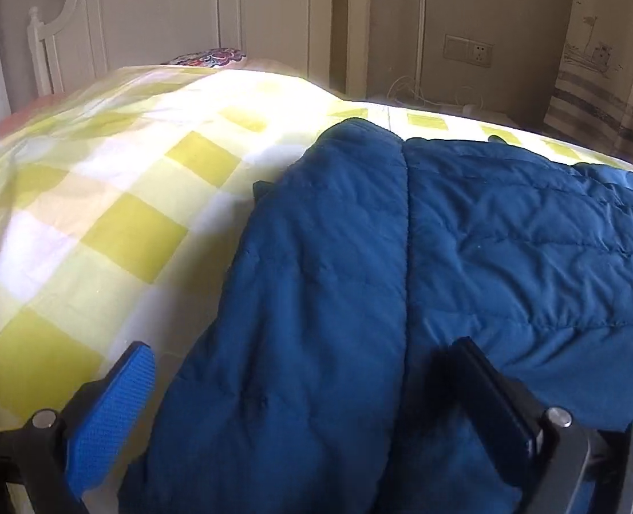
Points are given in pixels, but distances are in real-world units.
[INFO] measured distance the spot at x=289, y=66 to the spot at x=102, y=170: 41 inches
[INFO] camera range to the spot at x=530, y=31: 34 inches
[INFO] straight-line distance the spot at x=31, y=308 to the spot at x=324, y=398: 6 inches
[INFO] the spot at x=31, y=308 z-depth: 5 inches
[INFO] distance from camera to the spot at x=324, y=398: 4 inches
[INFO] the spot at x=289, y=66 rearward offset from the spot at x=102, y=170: 34 inches
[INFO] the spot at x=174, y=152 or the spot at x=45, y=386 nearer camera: the spot at x=45, y=386
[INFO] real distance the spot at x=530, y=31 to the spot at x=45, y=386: 55 inches
